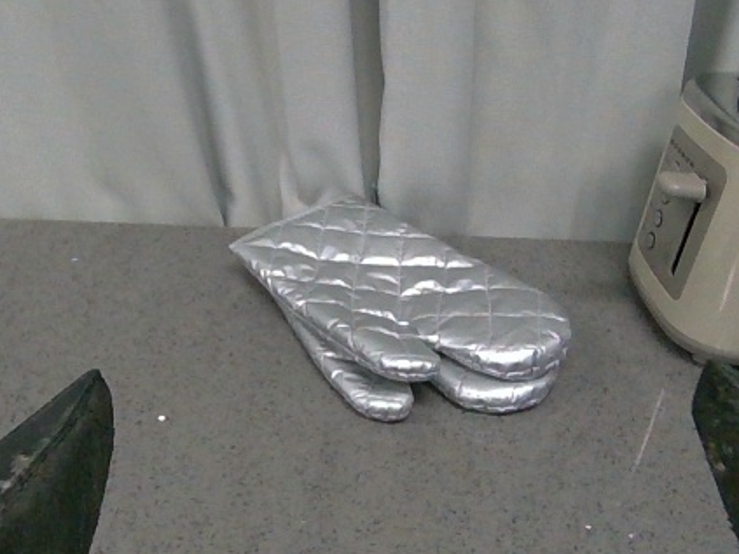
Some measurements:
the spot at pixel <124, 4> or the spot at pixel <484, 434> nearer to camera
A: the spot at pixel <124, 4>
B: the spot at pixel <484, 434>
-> B
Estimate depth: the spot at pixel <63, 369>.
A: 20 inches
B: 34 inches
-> A
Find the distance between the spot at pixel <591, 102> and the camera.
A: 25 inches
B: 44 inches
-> A
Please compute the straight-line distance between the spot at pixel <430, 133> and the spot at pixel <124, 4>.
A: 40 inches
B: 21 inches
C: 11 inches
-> C
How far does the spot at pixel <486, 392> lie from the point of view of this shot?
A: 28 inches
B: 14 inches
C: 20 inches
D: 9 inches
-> C
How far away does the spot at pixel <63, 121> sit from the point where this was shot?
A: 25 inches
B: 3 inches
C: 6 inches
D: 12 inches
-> A
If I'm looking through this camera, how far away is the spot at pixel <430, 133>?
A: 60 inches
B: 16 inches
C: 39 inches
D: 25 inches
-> D
